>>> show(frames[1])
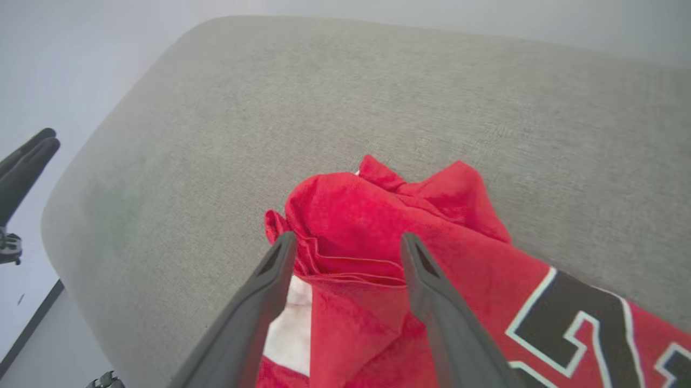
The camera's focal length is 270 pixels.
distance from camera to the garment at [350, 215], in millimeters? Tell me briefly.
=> 158 millimetres, roughly.
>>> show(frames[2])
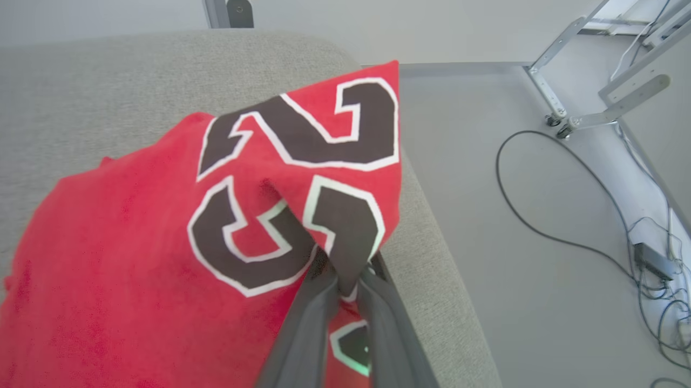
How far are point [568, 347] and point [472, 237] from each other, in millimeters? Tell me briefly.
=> Approximately 234 millimetres.
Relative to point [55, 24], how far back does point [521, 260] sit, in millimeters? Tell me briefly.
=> It's 131 millimetres farther away.
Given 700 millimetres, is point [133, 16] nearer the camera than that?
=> yes
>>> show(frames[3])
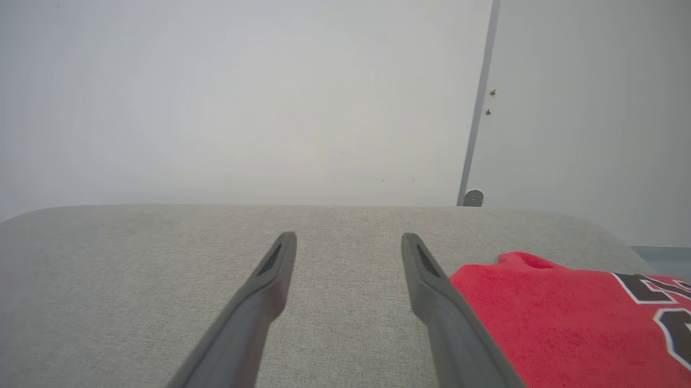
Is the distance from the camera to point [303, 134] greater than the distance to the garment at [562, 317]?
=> yes
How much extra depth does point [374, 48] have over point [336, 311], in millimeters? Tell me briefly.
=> It's 214 millimetres deeper.
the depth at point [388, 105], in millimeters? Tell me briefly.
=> It's 514 millimetres away.
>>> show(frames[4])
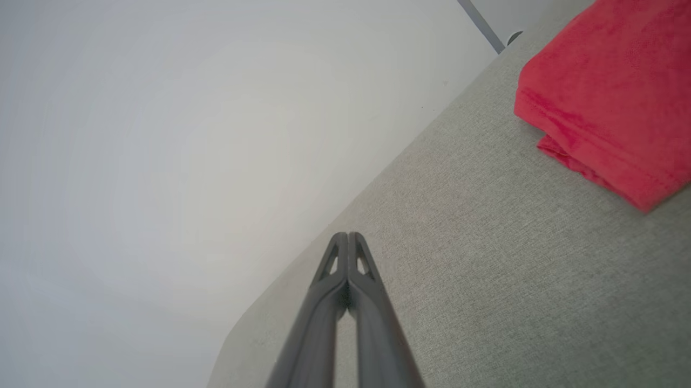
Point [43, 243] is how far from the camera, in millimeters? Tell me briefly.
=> Somewhere near 758 millimetres.
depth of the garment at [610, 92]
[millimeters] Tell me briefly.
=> Somewhere near 160 millimetres.
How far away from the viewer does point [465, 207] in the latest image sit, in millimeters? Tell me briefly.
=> 237 millimetres from the camera.
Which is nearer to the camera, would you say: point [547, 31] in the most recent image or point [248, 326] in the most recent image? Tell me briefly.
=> I'd say point [547, 31] in the most recent image.
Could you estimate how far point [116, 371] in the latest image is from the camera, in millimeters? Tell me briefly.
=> About 824 millimetres from the camera.
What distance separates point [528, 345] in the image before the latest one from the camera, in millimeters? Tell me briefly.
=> Roughly 189 millimetres from the viewpoint.
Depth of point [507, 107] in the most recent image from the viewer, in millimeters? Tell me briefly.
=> Depth: 269 millimetres.
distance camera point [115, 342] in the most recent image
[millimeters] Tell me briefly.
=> Approximately 861 millimetres.
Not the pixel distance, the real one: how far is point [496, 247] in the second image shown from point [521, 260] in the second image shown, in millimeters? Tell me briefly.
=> Roughly 45 millimetres.
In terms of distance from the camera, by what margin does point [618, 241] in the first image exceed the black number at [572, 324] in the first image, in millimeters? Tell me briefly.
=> My estimate is 42 millimetres.
